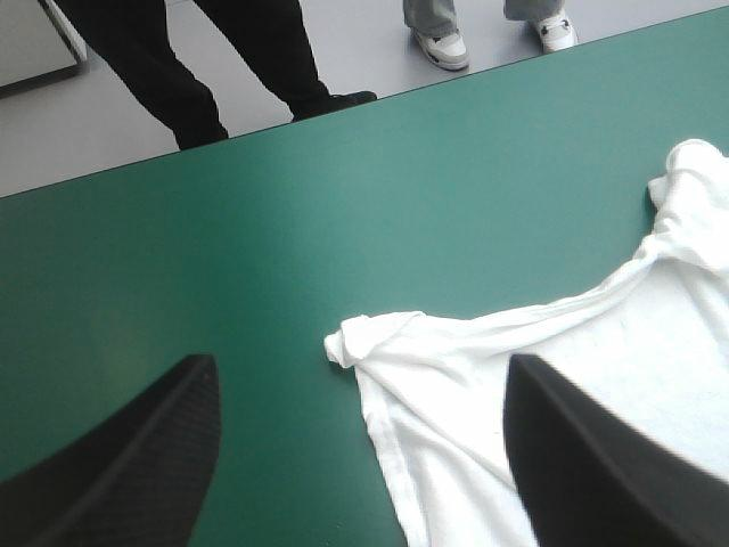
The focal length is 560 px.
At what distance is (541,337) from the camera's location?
473 mm

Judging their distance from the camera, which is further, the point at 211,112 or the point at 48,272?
the point at 211,112

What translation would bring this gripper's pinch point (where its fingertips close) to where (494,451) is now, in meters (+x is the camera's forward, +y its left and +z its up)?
(0.304, -0.099, -0.123)

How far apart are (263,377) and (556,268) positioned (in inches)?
10.94

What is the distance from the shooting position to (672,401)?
435mm

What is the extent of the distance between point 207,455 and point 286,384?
378 mm

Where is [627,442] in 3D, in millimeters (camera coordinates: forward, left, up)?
(83, -39, -29)

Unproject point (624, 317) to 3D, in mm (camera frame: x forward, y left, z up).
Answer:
(477, -222, -60)

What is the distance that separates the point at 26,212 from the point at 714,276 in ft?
2.23

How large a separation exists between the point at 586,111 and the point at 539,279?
217mm

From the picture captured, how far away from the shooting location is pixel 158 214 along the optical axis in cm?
59.7

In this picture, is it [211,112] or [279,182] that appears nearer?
[279,182]

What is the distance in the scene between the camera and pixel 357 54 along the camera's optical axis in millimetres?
1806

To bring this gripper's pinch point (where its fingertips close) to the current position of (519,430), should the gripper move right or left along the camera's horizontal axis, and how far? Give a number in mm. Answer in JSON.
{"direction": "right", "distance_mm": 29}

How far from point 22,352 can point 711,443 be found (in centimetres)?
58.1

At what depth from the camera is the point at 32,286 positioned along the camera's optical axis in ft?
1.85

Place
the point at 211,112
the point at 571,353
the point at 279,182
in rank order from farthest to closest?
1. the point at 211,112
2. the point at 279,182
3. the point at 571,353

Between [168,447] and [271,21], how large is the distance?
1.22 metres

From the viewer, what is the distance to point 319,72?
1.78m

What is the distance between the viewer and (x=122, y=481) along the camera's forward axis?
7.5 cm

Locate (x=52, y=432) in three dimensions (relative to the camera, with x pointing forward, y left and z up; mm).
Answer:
(481, 259, -158)

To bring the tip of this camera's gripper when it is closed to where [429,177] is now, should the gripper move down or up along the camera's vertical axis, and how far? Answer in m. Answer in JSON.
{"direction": "up", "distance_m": 0.103}

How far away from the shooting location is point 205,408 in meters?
0.11

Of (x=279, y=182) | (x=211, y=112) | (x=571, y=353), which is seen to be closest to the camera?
(x=571, y=353)

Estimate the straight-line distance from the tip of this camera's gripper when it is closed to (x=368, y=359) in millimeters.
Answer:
365

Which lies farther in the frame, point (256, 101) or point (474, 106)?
point (256, 101)

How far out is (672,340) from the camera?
460 mm
